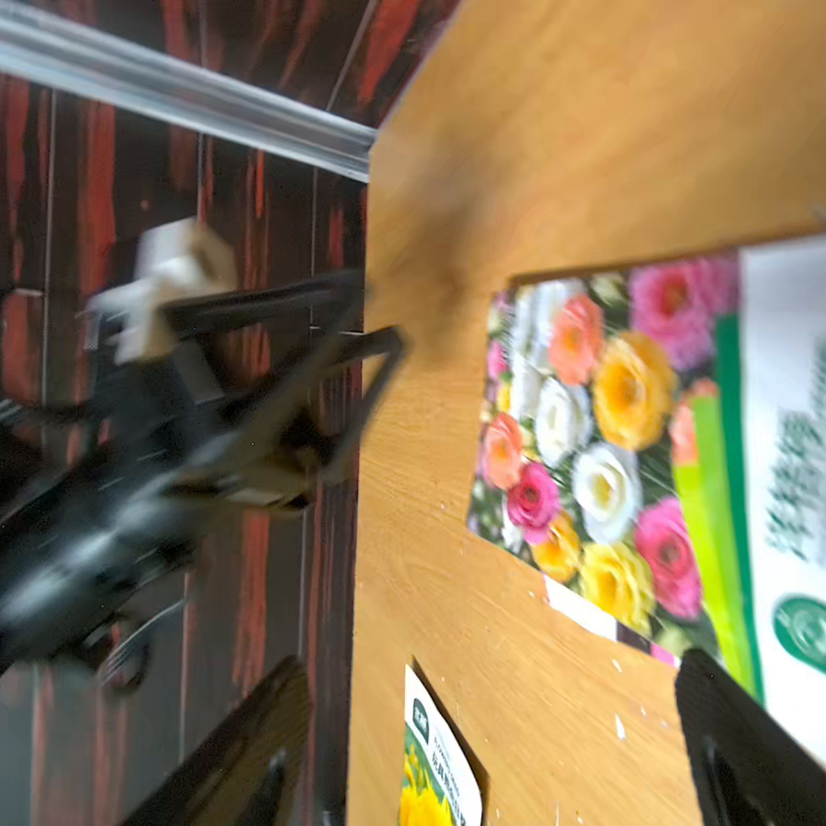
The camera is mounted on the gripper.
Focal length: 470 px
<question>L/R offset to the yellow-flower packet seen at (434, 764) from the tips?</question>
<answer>left 3.2 centimetres</answer>
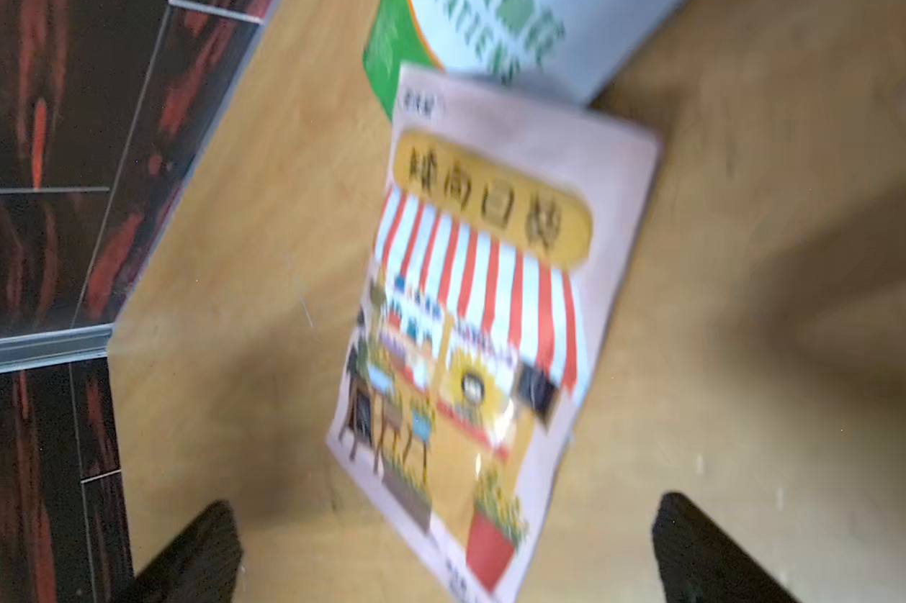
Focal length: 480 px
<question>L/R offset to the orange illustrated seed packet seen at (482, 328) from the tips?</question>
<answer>right 1.6 centimetres</answer>
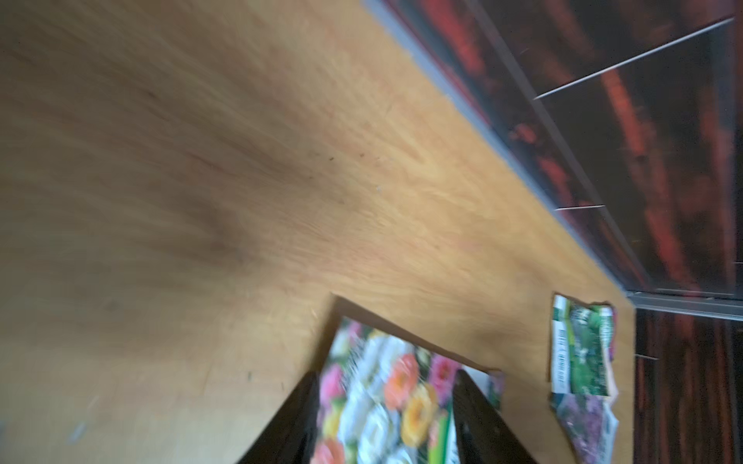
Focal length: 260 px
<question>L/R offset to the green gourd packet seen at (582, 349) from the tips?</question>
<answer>right 30.7 centimetres</answer>
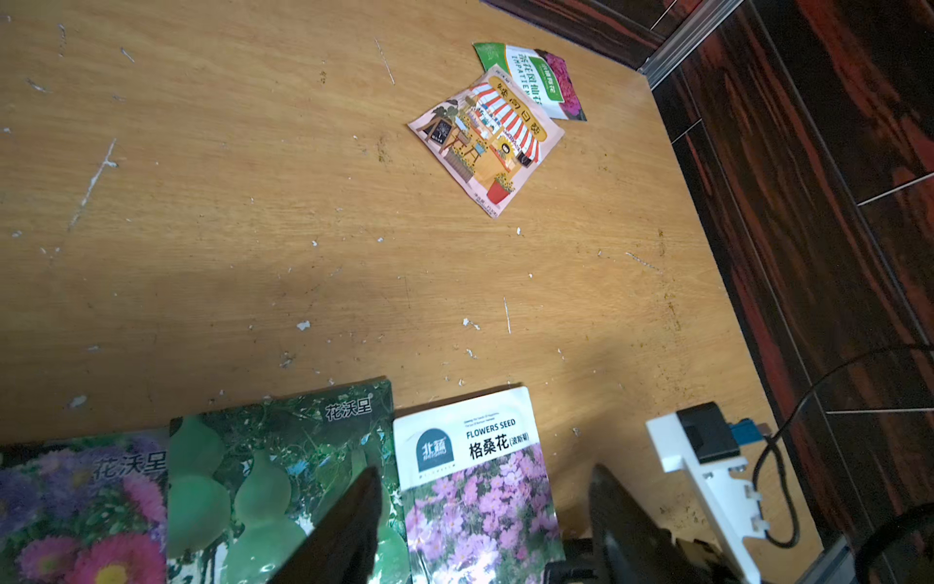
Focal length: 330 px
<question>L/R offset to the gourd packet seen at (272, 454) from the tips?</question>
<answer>left 11.9 centimetres</answer>
